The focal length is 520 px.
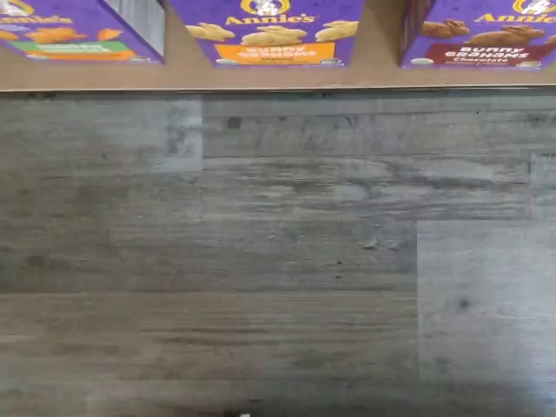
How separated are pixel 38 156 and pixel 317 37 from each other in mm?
377

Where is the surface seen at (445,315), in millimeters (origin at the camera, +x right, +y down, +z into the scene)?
(182, 111, 600)

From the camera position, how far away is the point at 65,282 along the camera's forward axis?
2.047 ft

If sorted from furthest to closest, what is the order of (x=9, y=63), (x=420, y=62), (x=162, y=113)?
1. (x=162, y=113)
2. (x=9, y=63)
3. (x=420, y=62)

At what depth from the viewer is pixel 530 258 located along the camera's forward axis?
59.4 centimetres

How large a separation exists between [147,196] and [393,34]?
0.33m

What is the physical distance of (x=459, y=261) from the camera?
1.963ft

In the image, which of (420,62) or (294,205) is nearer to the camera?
(420,62)

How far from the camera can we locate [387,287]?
60.3cm

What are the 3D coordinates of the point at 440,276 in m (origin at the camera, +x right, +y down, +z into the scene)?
(0.176, 0.067, 0.600)

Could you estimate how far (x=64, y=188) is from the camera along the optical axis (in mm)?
623

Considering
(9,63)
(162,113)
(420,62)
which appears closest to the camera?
(420,62)

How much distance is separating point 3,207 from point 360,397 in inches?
18.75

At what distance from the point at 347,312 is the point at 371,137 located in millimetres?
203

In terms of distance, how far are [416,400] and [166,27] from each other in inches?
19.36

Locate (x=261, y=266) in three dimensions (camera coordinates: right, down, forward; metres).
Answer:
(-0.028, 0.056, 0.611)

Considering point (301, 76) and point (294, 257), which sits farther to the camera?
point (294, 257)

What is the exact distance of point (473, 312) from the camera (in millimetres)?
598

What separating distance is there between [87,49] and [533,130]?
1.566 ft

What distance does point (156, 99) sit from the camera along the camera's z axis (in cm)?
61.7

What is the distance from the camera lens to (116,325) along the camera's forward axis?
62.1cm

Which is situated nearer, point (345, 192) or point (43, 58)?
point (43, 58)

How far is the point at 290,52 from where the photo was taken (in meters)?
0.48
